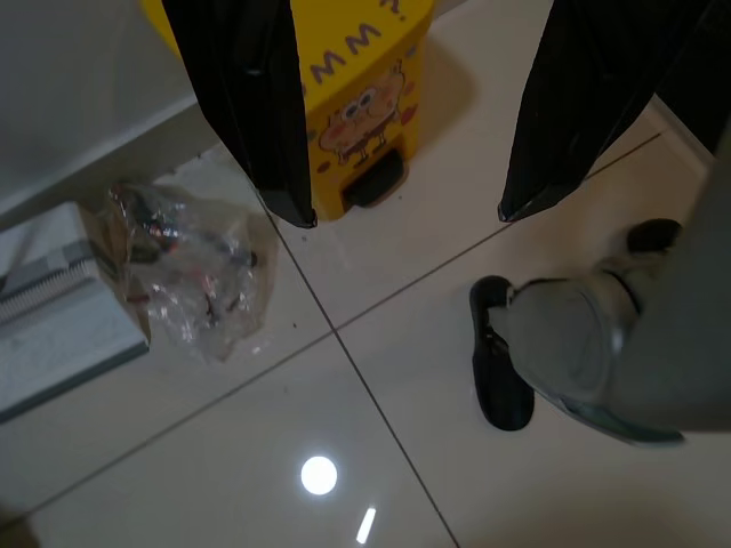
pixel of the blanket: no blanket in view
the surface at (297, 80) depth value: 8.1 centimetres
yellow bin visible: 1
